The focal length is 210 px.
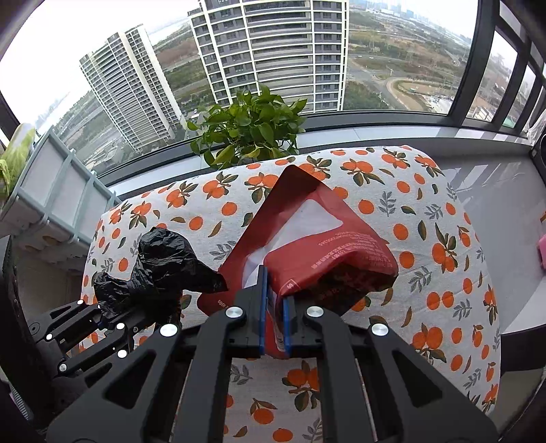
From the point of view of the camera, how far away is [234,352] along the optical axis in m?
0.07

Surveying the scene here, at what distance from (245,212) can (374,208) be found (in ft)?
0.51

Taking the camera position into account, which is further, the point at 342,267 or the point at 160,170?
the point at 160,170

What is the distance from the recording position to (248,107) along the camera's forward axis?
2.323 feet

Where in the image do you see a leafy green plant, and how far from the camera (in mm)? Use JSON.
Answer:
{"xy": [249, 126], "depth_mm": 690}

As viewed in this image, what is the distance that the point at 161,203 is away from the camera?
287 mm

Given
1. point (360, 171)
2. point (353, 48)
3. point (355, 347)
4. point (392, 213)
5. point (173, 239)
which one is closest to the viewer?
point (355, 347)

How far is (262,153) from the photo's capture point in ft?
2.26

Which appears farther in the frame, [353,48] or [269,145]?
[353,48]

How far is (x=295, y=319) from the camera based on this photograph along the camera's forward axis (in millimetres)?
80

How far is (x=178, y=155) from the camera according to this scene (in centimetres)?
97.9

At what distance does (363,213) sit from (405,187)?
8.1 cm

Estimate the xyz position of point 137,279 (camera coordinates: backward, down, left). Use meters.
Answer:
(-0.133, 0.047, 0.105)

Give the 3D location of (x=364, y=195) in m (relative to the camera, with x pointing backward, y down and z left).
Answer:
(-0.245, -0.030, -0.114)

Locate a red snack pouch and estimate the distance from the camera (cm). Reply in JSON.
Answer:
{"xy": [327, 252], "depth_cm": 11.1}

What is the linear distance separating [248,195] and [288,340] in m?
0.21

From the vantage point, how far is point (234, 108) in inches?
27.87

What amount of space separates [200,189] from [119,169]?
111.0 centimetres

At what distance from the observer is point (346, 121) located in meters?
0.96
